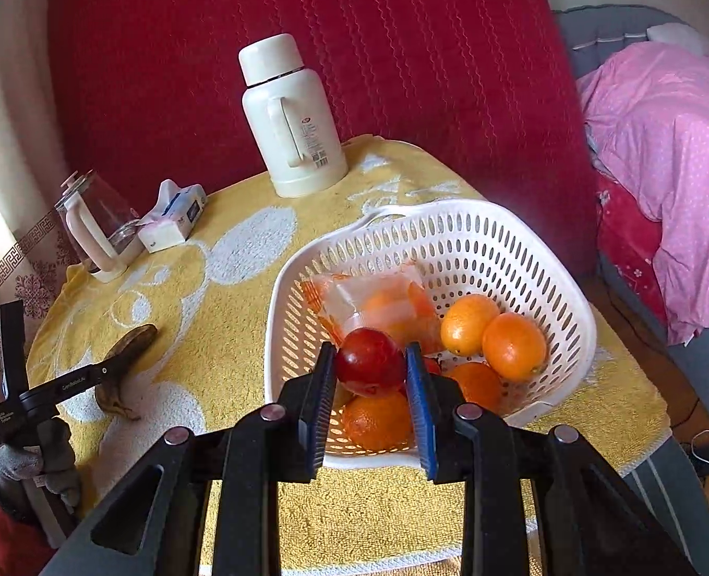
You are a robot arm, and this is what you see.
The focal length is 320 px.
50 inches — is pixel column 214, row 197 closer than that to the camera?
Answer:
Yes.
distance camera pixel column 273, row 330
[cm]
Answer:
17.7 centimeters.
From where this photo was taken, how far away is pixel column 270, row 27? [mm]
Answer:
648 millimeters.
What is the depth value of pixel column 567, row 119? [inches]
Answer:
29.8 inches.
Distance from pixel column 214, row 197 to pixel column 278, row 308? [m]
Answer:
0.464 meters.
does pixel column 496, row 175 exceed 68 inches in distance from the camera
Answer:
No.
